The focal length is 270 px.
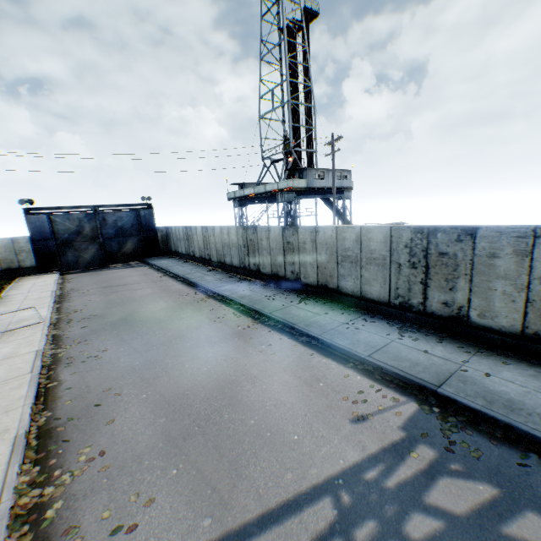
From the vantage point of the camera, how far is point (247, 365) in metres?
8.04

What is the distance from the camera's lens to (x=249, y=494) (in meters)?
4.34

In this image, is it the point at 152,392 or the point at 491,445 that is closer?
the point at 491,445

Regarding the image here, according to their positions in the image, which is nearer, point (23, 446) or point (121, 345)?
point (23, 446)

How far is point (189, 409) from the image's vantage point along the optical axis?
638 cm

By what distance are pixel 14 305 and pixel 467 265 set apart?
71.7 ft

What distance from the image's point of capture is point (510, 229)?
689 centimetres

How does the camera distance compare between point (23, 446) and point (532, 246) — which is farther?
point (532, 246)

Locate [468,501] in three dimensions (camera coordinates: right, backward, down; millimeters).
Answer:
(2946, -4020, 3435)

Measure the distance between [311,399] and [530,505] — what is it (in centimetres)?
376

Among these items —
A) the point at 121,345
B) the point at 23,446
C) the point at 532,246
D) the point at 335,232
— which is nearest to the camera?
the point at 23,446

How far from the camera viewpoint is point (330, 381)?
23.0ft

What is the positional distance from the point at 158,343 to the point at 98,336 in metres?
3.05

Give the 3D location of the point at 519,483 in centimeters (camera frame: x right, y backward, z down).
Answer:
(388, -421, 333)

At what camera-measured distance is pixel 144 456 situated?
5.19 metres

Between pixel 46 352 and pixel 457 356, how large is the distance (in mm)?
13374

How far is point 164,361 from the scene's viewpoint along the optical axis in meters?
8.62

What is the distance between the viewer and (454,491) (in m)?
4.18

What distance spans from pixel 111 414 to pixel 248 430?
3.41 meters

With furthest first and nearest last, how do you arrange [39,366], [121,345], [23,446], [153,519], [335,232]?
[335,232] > [121,345] > [39,366] > [23,446] > [153,519]

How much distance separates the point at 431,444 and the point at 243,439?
3.56m

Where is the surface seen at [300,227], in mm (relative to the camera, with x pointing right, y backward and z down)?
(1460, -13156, -2076)

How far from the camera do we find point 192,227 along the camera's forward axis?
24.8 m
